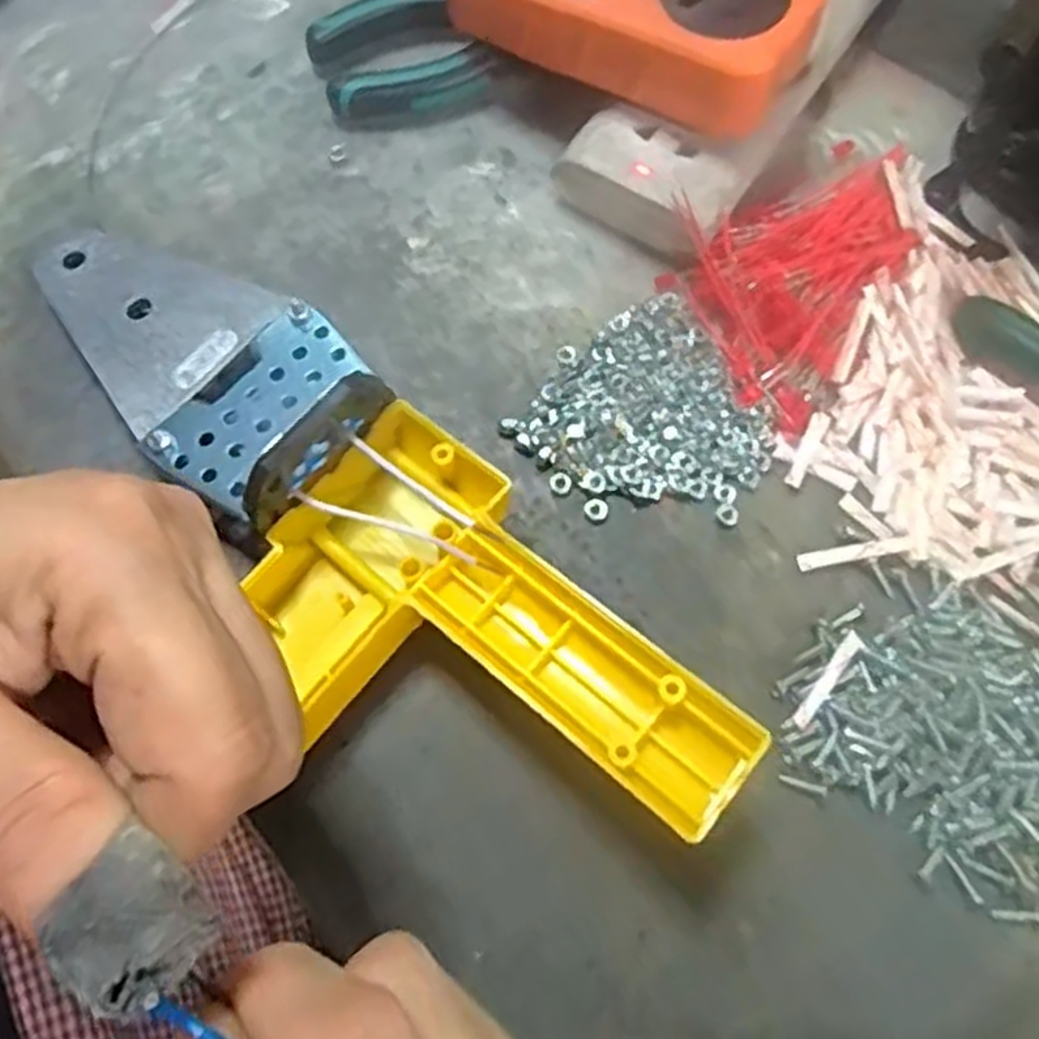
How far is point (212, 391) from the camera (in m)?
0.277
